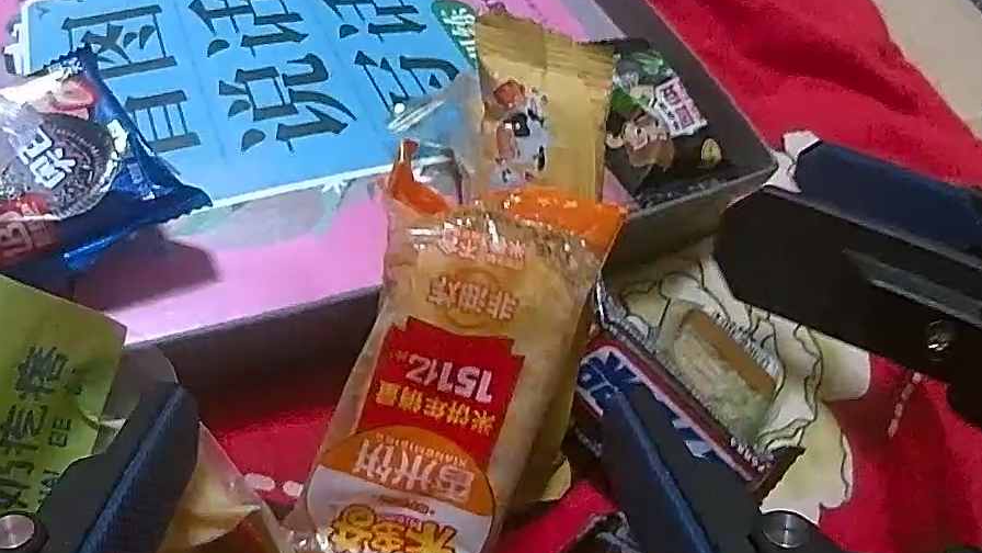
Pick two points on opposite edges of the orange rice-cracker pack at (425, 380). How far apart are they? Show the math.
True size ≈ 3.7 cm
Edge pixels: (359, 356), (541, 424)
Size in pixels = √((541 − 359)² + (424 − 356)²) = 194 px
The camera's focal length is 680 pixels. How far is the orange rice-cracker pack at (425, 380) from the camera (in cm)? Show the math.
Distance = focal length × true size / size in pixels = 680 × 3.7 / 194 = 13.0 cm
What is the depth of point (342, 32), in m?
0.248
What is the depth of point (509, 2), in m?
0.287
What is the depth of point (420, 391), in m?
0.123
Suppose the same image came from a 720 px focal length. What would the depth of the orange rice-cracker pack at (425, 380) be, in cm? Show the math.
Distance = focal length × true size / size in pixels = 720 × 3.7 / 194 = 13.7 cm
